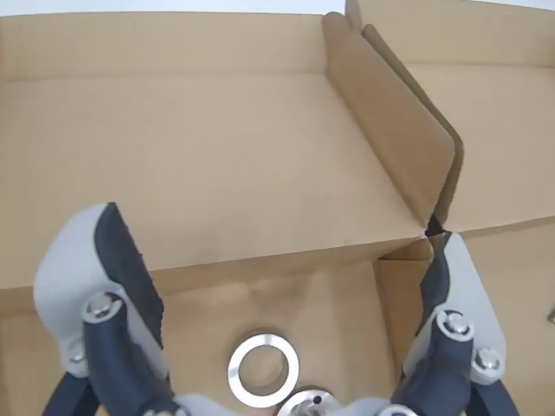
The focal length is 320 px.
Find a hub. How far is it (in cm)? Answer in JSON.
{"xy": [308, 404], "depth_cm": 22.7}
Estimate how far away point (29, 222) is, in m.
0.17
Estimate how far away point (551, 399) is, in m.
0.28
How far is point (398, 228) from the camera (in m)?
0.20
